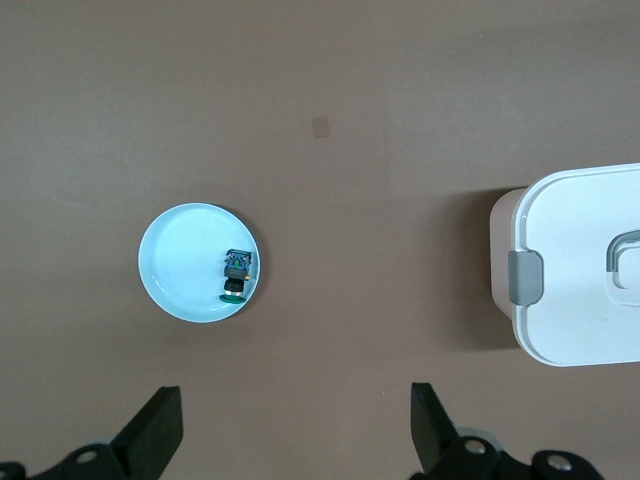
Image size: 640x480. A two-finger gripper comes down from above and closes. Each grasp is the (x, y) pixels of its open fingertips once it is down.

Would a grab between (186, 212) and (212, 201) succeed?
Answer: No

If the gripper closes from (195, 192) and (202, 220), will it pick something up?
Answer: Yes

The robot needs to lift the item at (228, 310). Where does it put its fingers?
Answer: [[218, 287], [238, 316]]

